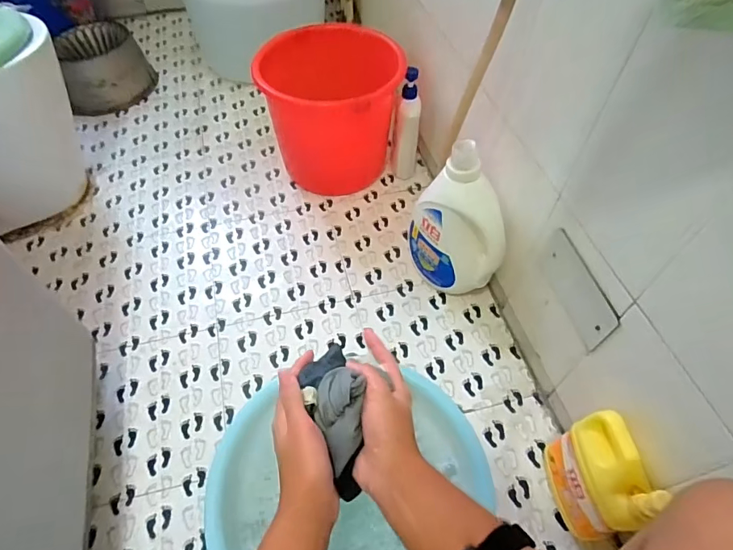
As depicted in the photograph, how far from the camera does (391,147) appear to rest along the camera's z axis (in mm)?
1237

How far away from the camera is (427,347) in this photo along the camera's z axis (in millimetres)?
949

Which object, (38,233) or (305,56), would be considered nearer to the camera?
(305,56)

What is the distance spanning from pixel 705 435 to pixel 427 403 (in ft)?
1.066

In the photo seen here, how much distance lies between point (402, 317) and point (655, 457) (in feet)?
1.646

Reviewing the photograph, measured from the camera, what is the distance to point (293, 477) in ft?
1.276

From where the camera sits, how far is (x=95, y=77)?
4.390 ft

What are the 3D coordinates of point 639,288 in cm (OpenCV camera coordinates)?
(35.1, 1.7, 60.1)

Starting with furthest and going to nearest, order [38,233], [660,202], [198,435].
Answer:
[38,233] → [198,435] → [660,202]

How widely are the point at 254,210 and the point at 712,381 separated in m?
0.970

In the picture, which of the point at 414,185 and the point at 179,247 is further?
the point at 414,185

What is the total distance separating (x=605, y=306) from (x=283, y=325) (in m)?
0.609

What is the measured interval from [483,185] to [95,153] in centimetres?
110.9

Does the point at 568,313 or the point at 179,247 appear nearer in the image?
the point at 568,313

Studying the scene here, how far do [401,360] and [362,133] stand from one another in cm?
55.2

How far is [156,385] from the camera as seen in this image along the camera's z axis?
891mm

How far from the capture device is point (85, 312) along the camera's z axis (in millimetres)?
990

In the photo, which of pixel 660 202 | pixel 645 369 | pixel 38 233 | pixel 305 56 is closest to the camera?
pixel 660 202

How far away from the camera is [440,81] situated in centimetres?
104.1

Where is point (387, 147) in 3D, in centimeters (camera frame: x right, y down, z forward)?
(5.5, -34.7, 125.2)

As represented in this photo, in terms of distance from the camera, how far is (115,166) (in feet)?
4.142

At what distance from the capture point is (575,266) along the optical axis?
0.716 meters

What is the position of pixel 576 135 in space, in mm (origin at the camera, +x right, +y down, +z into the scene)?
(292, -196, 649)
